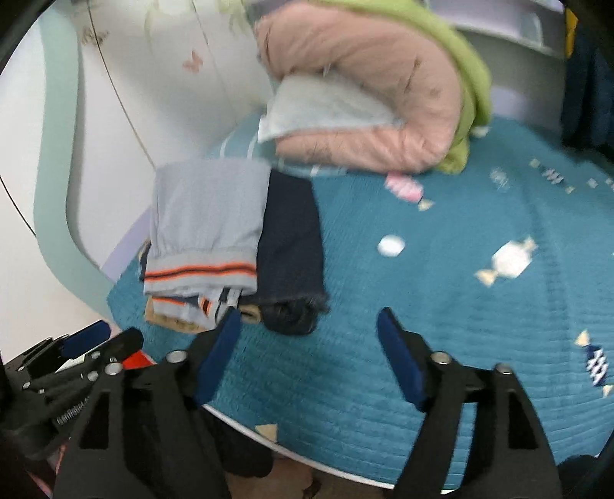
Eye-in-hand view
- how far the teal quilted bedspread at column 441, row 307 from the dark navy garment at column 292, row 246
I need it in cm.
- It's about 24.7 cm.
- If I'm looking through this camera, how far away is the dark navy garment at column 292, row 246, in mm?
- It's about 368 mm away.
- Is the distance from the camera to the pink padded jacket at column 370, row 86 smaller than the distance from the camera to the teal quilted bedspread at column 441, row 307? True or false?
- False.
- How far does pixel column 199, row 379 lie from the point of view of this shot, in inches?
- Pixel column 199, row 379 sits about 2.6 in away.
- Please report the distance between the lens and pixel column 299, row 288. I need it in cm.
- Estimated at 32.4 cm.
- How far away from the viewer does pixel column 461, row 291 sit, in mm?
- 303 mm from the camera.
